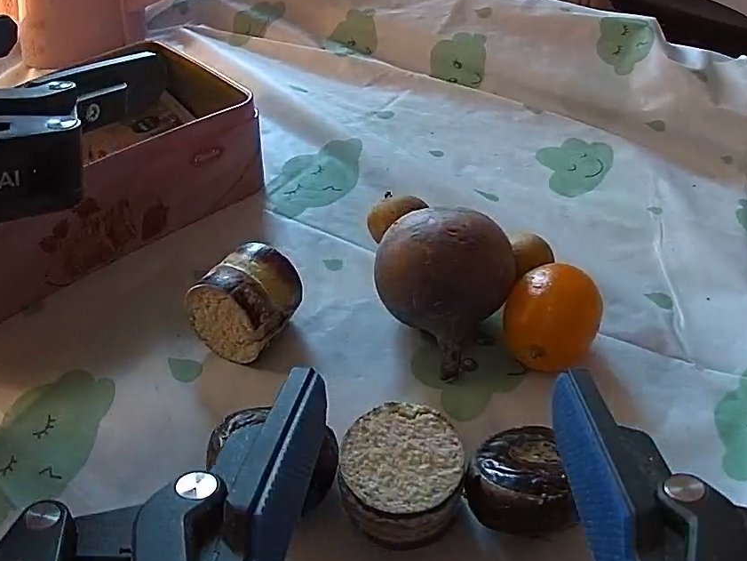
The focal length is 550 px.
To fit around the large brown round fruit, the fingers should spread 5 cm.
